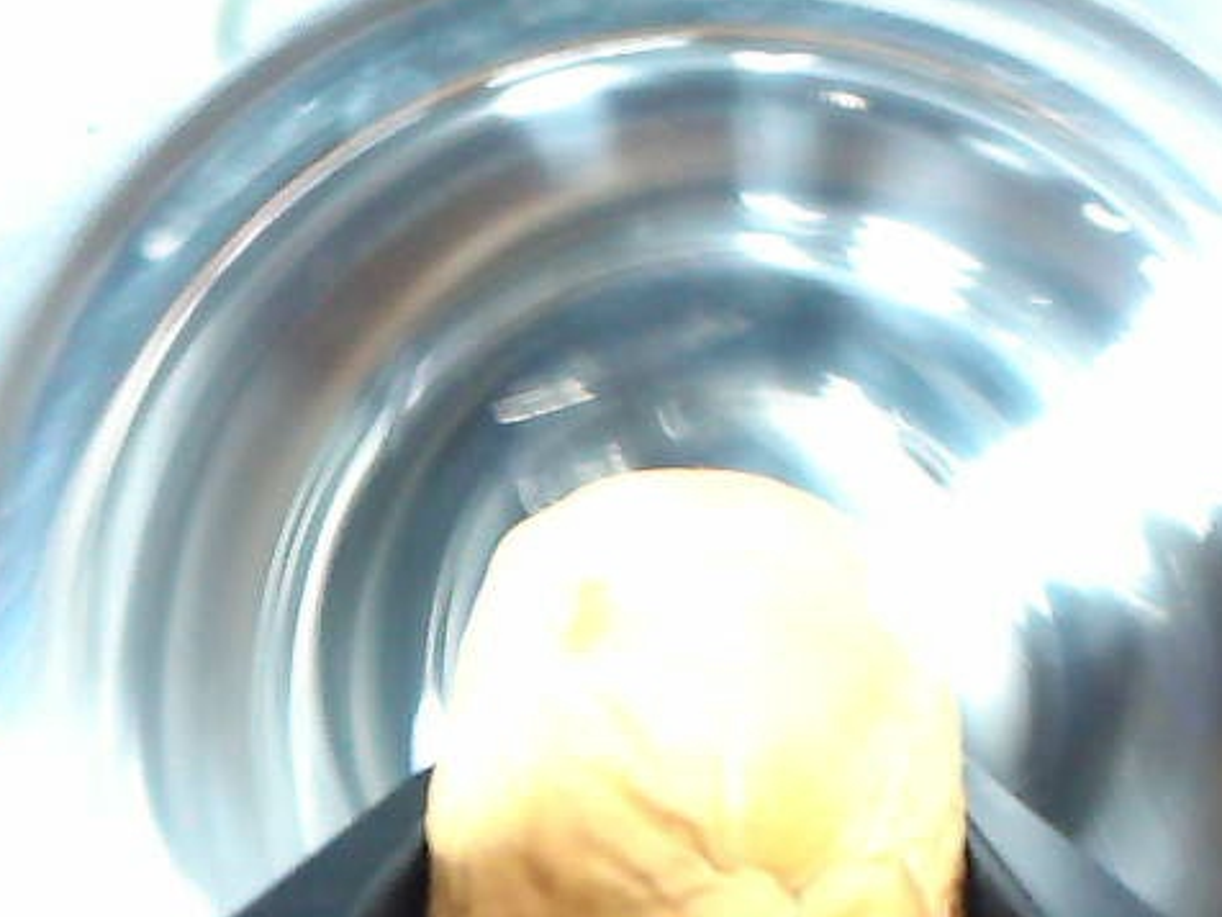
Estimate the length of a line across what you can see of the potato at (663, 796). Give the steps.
Real size ≈ 4.7 cm
Opposite edges: (430, 796), (963, 796)
Size in pixels = 963 - 430 = 533 px
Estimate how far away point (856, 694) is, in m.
0.099
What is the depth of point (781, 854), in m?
0.092
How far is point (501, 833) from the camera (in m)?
0.095
